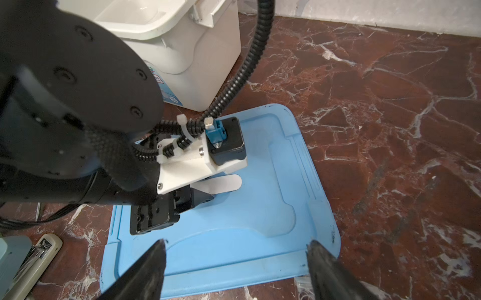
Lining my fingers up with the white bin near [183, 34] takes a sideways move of 0.062 m left.
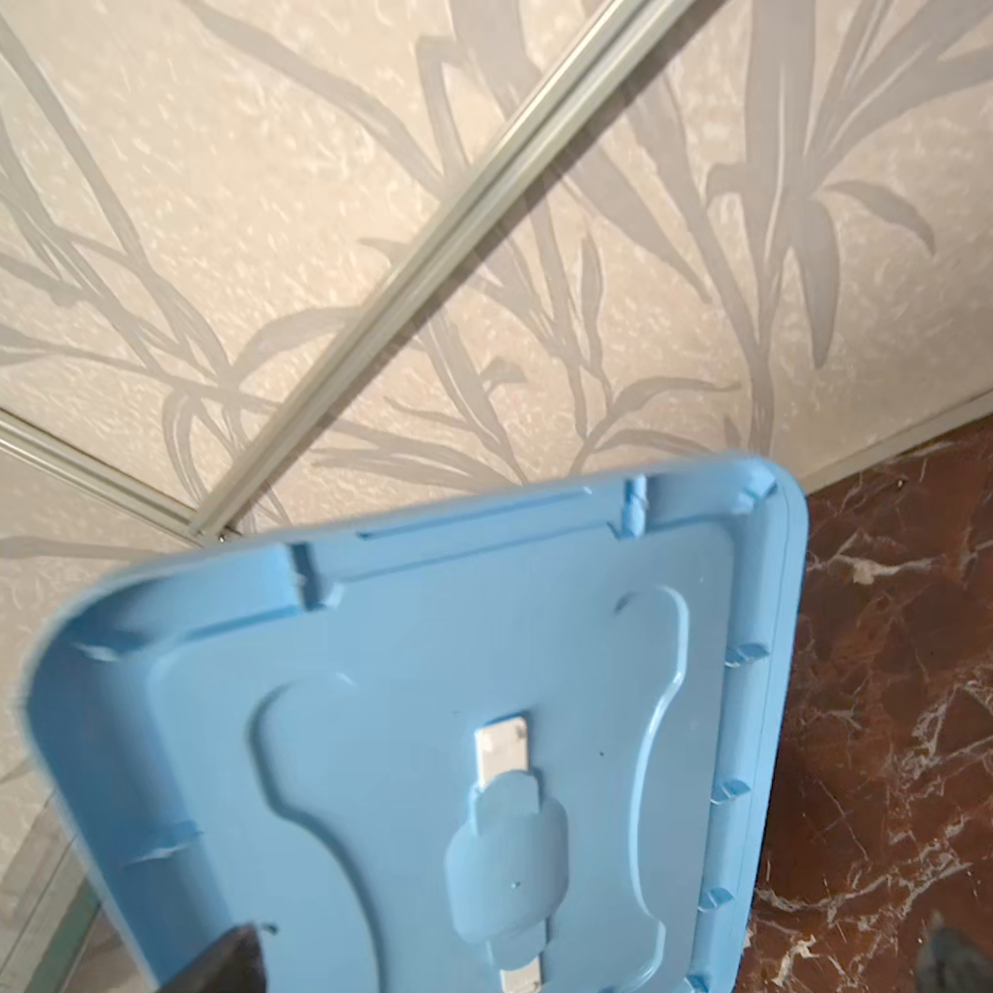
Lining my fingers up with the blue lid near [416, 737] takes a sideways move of 0.054 m left.
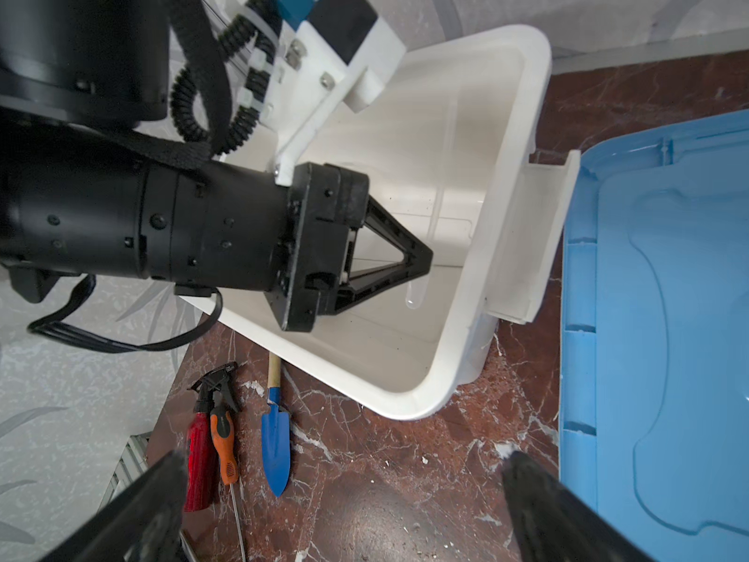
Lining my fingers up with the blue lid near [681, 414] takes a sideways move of 0.245 m right.
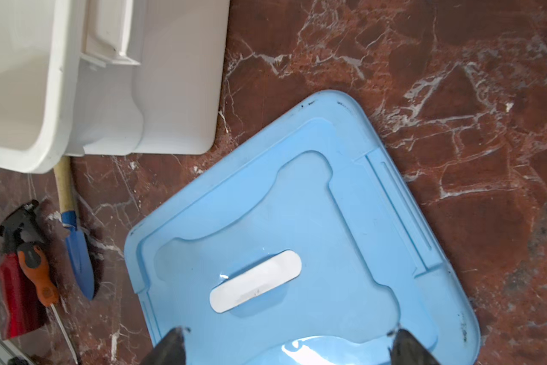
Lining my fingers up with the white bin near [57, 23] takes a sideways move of 0.125 m left.
